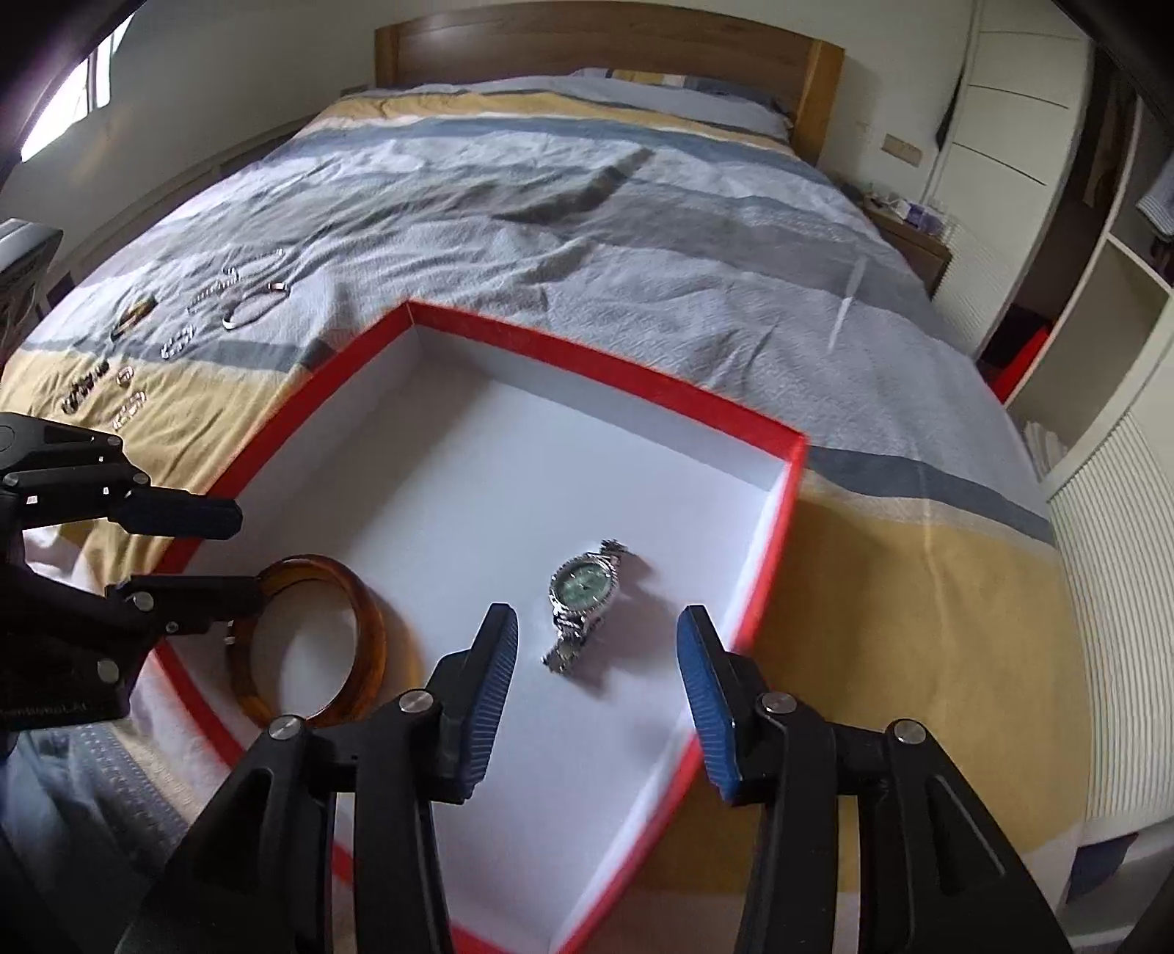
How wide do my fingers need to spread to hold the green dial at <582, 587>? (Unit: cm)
I'd put it at 2 centimetres.

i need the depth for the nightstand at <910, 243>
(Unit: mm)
Close to 1064 millimetres.

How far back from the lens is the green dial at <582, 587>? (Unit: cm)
It's 15 centimetres away.

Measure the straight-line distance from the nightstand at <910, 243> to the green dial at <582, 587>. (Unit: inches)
The distance is about 65 inches.

